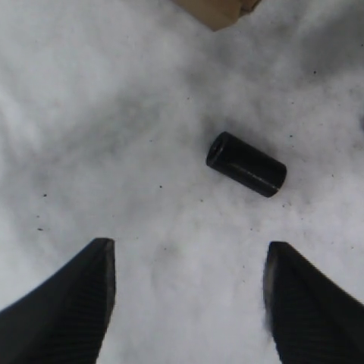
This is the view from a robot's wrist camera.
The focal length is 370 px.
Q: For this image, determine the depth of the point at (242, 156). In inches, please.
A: Roughly 6.3 inches.
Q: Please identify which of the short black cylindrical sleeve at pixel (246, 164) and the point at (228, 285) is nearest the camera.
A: It's the short black cylindrical sleeve at pixel (246, 164).
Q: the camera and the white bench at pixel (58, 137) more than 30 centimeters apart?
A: no
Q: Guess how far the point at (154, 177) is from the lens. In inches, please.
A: It's about 6.8 inches away.
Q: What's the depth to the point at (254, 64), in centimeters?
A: The point at (254, 64) sits about 16.3 centimeters away.
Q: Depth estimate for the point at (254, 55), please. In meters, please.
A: Close to 0.162 meters.
